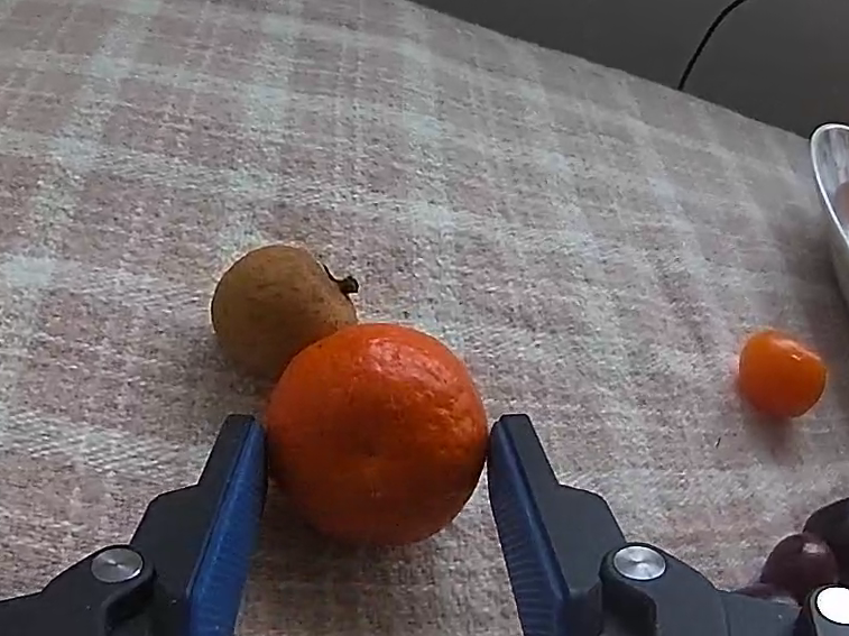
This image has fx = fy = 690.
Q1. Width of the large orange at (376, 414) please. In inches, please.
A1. 1.5in.

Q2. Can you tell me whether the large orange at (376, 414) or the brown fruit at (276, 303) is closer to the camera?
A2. The large orange.

